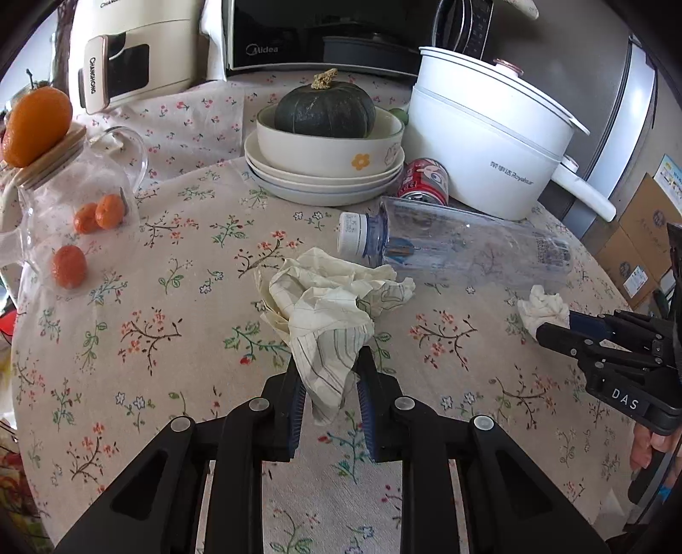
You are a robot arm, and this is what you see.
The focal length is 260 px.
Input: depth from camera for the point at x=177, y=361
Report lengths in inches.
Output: approx. 5.6 inches
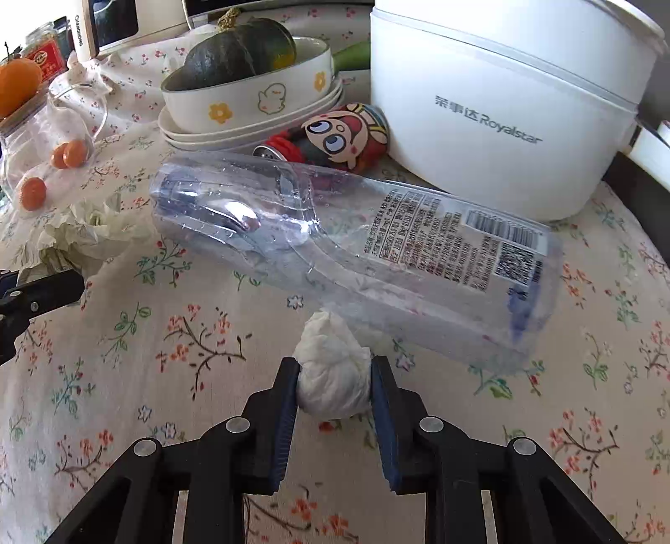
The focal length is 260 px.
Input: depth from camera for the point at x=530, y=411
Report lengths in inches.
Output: approx. 4.7 inches
